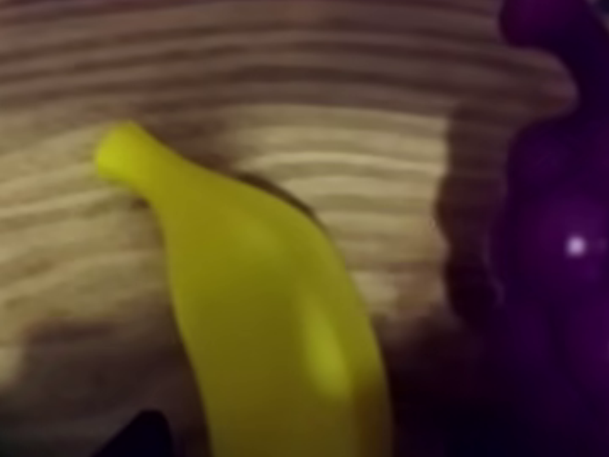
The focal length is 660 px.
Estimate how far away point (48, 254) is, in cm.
13.1
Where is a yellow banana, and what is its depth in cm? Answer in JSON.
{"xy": [276, 330], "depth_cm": 10.7}
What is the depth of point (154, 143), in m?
0.118
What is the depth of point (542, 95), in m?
0.127
